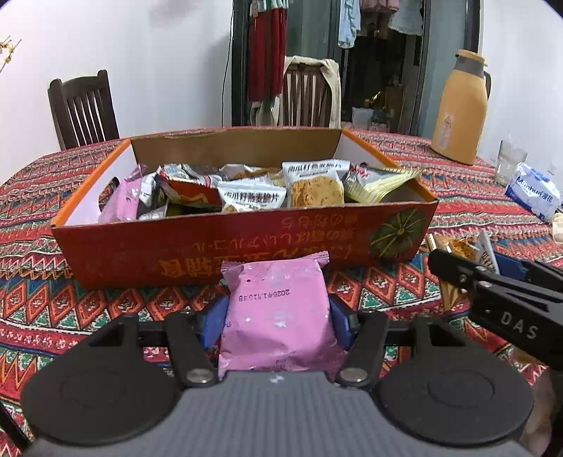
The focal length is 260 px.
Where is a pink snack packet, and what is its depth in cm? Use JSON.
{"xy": [278, 324], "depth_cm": 12.8}
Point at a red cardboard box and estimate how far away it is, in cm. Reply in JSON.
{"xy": [178, 249], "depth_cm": 17.8}
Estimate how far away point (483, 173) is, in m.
0.527
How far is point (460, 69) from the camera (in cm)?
45.4
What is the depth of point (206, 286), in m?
0.208
